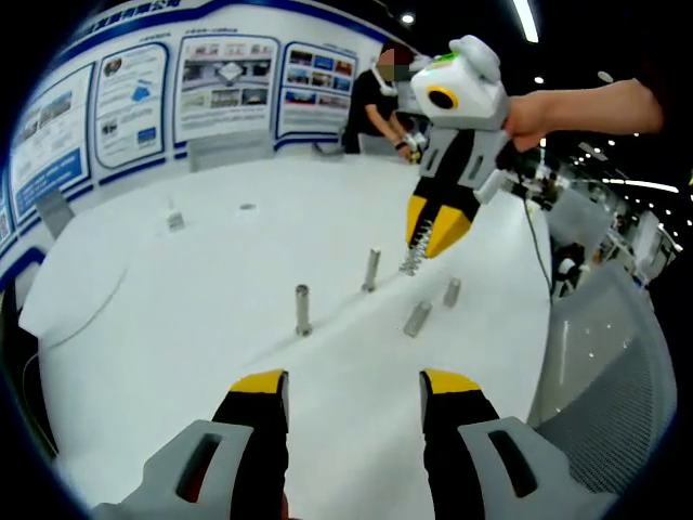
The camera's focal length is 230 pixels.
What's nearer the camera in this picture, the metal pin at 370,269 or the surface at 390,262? the metal pin at 370,269
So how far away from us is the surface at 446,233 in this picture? 17.0 cm
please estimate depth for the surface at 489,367 20.1 cm
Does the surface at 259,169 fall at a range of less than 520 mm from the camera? nope
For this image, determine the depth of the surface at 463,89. 11.7 cm
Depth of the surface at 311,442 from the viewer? 13.4 cm
